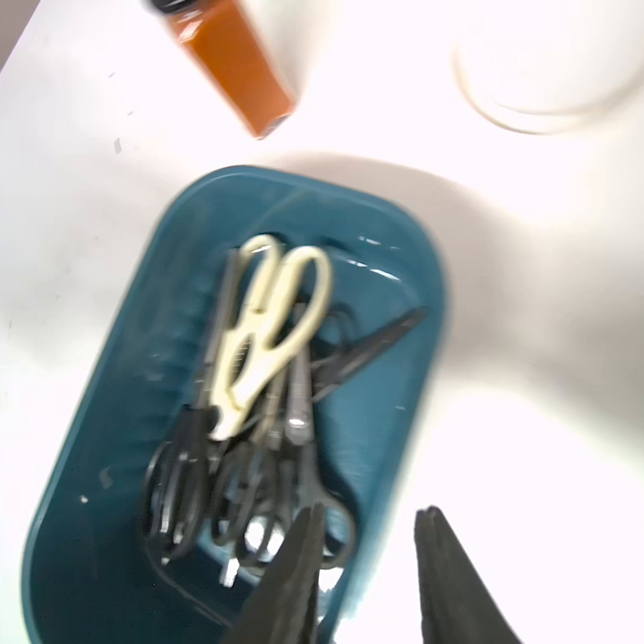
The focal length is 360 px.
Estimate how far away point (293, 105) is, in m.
0.265
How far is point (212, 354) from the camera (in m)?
0.222
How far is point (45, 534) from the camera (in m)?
0.180
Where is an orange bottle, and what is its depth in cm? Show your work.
Location: (211, 28)
Endpoints: (205, 70), (256, 37)
Apparent size = sqrt((256 - 205)**2 + (70 - 37)**2) = 61 px
Real size ~ 3.5 cm
Distance from the camera = focal length * real size / apparent size = 360 * 3.5 / 61 = 20.7 cm
